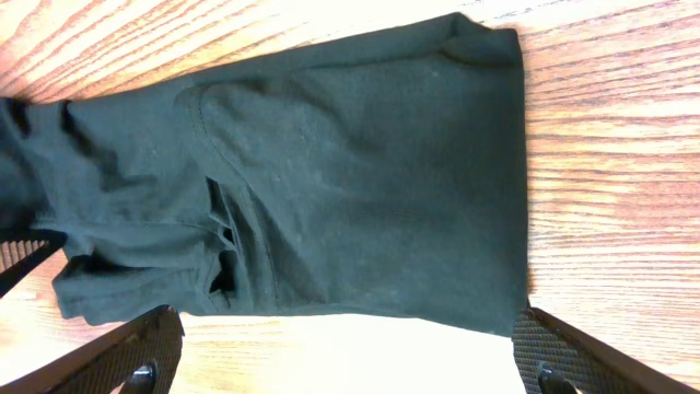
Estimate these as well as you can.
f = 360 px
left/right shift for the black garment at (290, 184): left by 3.6 cm
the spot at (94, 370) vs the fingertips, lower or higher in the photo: lower
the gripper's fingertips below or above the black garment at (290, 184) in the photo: below
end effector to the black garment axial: 13.5 cm
